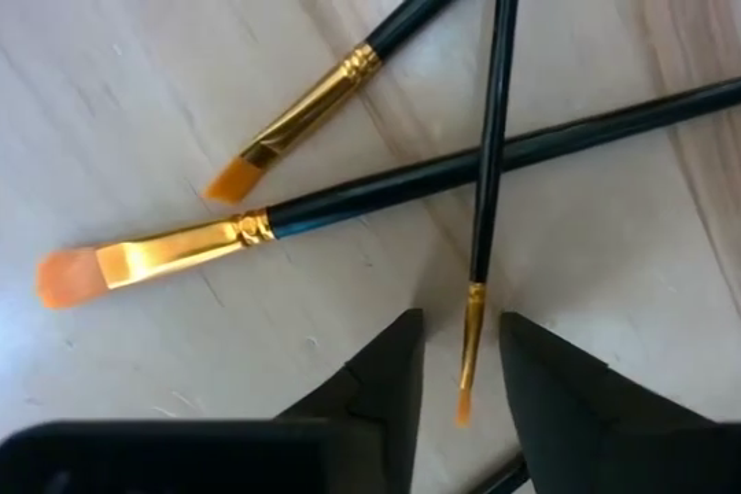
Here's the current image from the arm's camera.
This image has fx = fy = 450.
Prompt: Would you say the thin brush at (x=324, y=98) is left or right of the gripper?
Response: left

